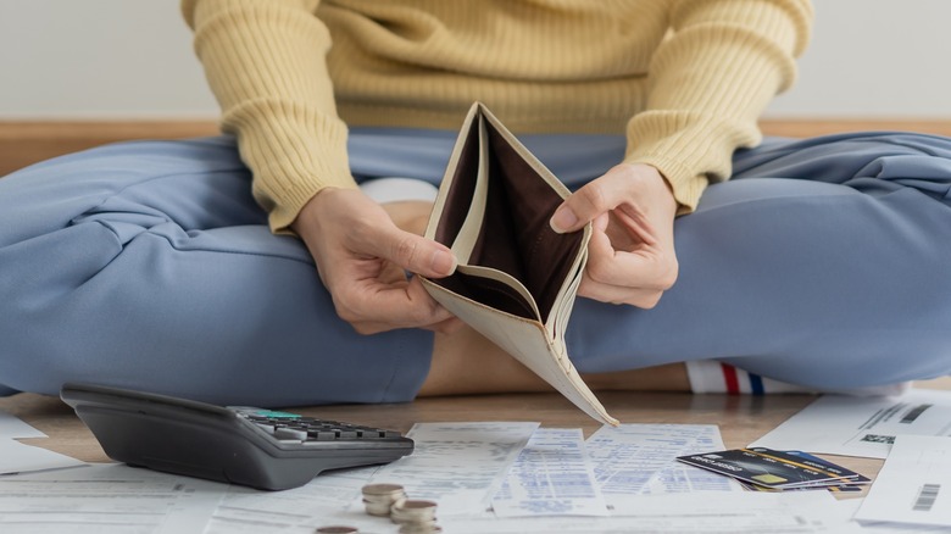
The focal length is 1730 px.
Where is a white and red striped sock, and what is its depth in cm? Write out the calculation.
Pixel: (763, 384)
Edges: (688, 377), (902, 391)
Size in pixels = √((902 − 688)² + (391 − 377)²) = 214 px
Real size ≈ 15.0 cm
Depth = focal length × real size / size in pixels = 1730 × 15.0 / 214 = 121.3 cm
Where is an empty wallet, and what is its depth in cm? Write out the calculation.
Pixel: (511, 254)
Edges: (470, 110), (589, 415)
Size in pixels = √((589 − 470)² + (415 − 110)²) = 327 px
Real size ≈ 19.4 cm
Depth = focal length × real size / size in pixels = 1730 × 19.4 / 327 = 102.6 cm
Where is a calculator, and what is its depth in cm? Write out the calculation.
Pixel: (226, 439)
Edges: (60, 395), (409, 454)
Size in pixels = √((409 − 60)² + (454 − 395)²) = 354 px
Real size ≈ 18.7 cm
Depth = focal length × real size / size in pixels = 1730 × 18.7 / 354 = 91.4 cm
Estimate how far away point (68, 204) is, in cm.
107.8
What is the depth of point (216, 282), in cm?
108.2
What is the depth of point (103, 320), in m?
1.063
